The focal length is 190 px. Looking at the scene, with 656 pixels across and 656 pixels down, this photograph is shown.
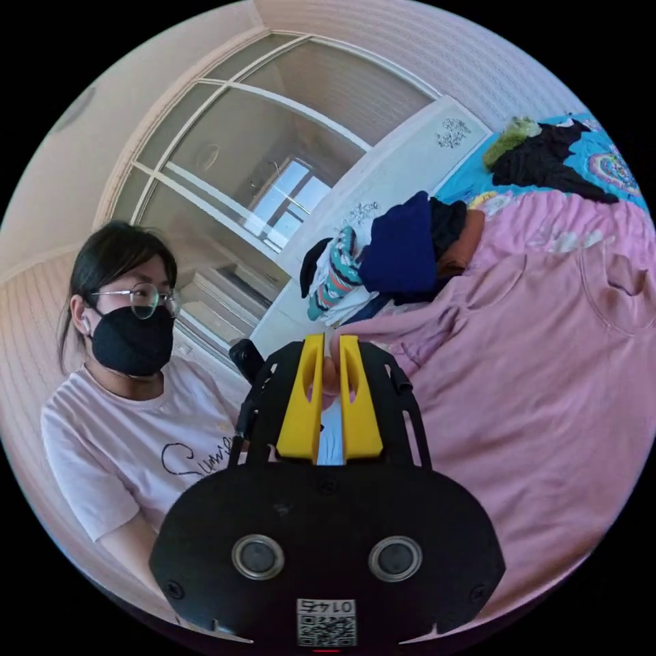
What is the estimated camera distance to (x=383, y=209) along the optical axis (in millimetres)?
1013

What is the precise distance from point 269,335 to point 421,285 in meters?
1.37

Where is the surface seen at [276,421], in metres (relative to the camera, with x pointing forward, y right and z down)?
(0.068, -0.020, 0.033)

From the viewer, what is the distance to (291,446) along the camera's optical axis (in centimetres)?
6.0

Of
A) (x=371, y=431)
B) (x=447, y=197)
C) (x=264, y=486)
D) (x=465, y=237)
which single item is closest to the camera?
(x=264, y=486)

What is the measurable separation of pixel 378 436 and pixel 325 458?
51.8 centimetres

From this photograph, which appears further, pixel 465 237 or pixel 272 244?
pixel 272 244

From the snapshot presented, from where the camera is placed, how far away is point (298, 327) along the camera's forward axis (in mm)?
1556

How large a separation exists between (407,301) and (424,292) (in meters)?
0.12

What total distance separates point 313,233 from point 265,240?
39.1 centimetres

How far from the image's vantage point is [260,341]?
1625 millimetres

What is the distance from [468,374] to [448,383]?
0.04m

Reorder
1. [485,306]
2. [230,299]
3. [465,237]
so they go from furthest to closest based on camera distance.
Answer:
[230,299], [465,237], [485,306]

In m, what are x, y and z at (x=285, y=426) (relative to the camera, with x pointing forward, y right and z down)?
(0.067, -0.016, 0.034)

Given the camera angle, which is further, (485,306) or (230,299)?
(230,299)

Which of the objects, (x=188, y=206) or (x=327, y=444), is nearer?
(x=327, y=444)

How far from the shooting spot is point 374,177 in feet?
3.09

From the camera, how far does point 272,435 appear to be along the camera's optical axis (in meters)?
0.06

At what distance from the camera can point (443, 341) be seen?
1.244 feet

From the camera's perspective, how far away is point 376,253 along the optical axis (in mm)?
573

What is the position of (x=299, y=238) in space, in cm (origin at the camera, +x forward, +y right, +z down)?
(114.7, -19.1, -62.9)

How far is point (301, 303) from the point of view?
4.785 ft

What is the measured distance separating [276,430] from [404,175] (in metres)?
1.44
